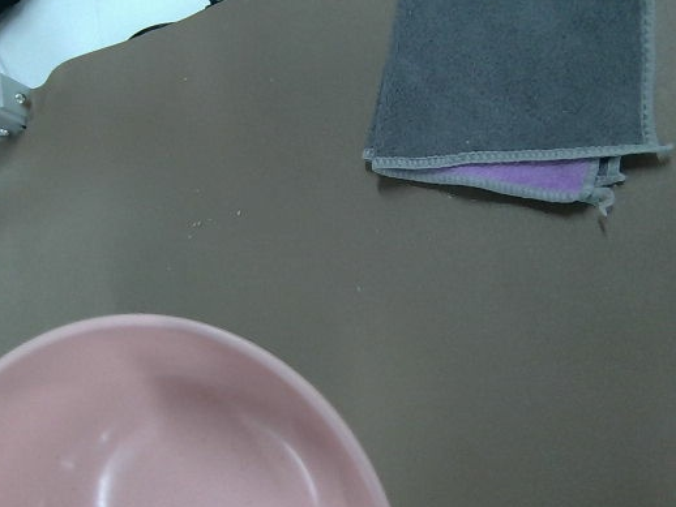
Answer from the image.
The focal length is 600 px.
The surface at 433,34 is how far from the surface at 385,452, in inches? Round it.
8 inches

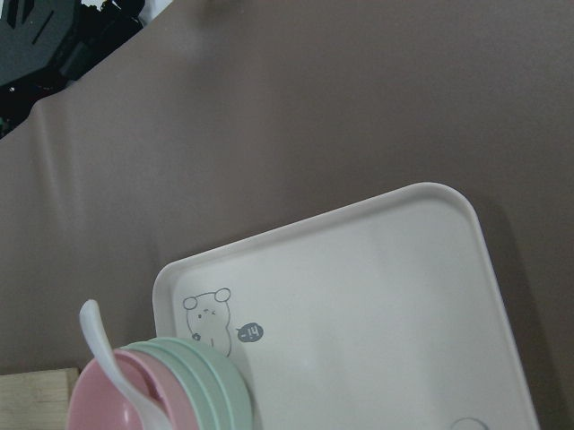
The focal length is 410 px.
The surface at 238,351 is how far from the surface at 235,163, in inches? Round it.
7 inches

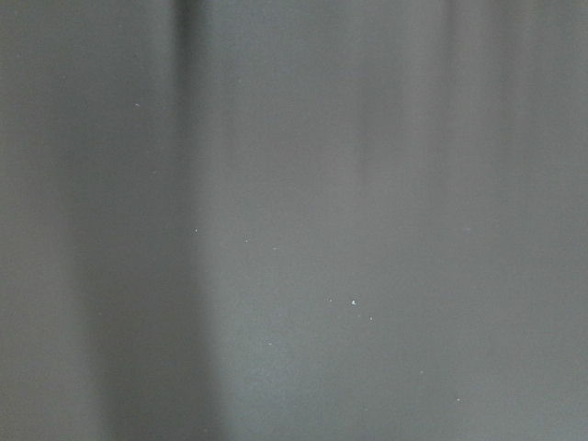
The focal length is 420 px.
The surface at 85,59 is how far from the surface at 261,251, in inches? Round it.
7 inches

